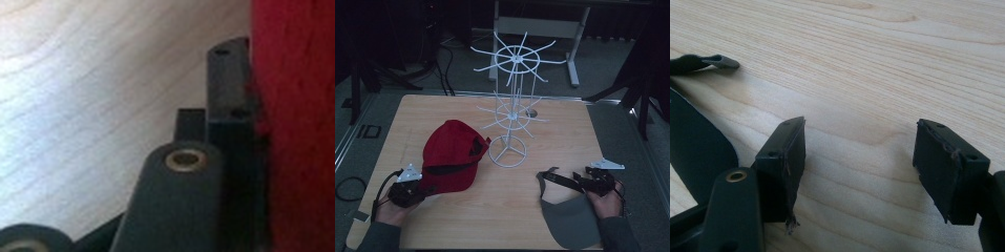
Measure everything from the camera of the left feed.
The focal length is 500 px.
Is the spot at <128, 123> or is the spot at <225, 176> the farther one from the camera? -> The spot at <128, 123>
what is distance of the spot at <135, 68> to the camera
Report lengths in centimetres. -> ~15.1 cm
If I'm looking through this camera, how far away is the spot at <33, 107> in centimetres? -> ~14.6 cm
